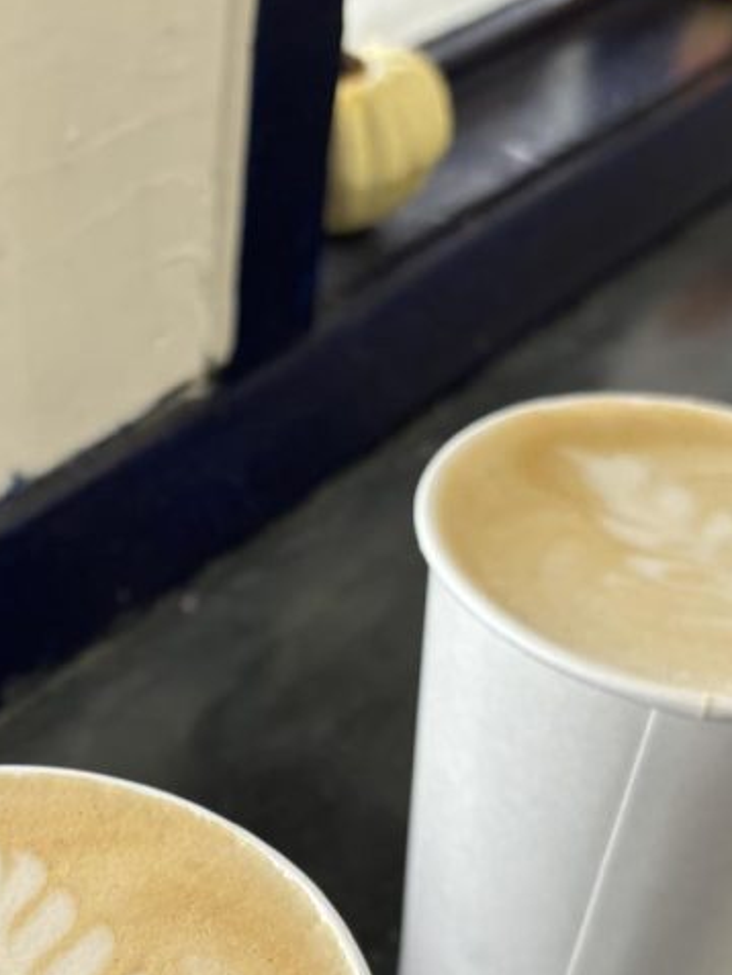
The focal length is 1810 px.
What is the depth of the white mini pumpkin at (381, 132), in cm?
48.8
